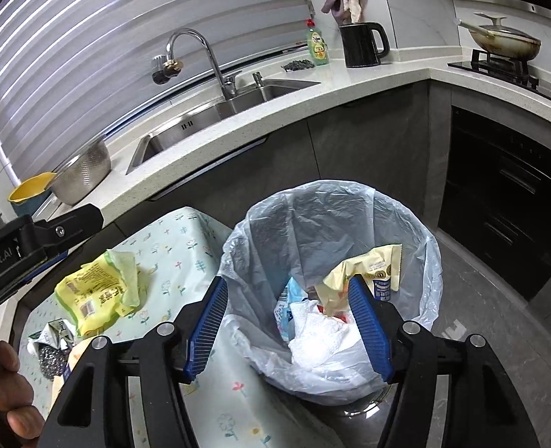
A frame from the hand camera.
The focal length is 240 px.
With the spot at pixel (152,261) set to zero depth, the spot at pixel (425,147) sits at 42.3cm.
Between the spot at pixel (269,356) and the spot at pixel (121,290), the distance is 22.0cm.
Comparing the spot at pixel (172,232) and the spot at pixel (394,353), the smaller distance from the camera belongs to the spot at pixel (394,353).
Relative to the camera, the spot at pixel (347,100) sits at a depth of 52.3cm.
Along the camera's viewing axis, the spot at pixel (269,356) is 19.5cm out.
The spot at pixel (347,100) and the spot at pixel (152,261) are 54.5cm apart.
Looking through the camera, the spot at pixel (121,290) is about 27.4cm away.
